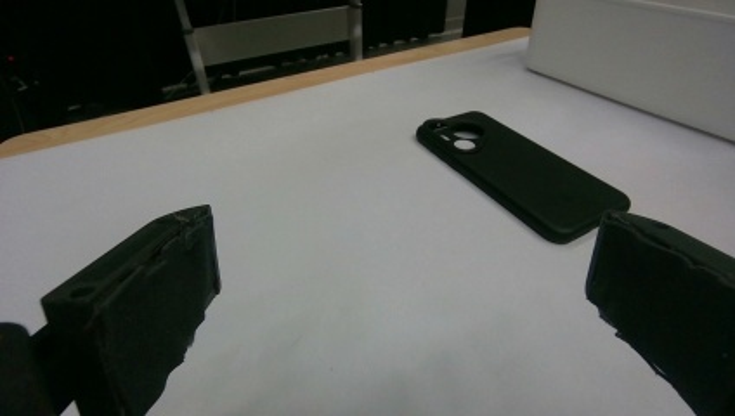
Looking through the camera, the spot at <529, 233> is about 9.7 inches away.
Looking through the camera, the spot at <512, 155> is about 11.8 inches away.
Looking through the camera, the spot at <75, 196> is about 10.9 inches away.
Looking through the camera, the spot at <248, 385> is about 6.7 inches away.
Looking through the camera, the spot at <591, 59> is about 15.6 inches away.
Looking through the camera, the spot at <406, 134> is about 13.7 inches away.
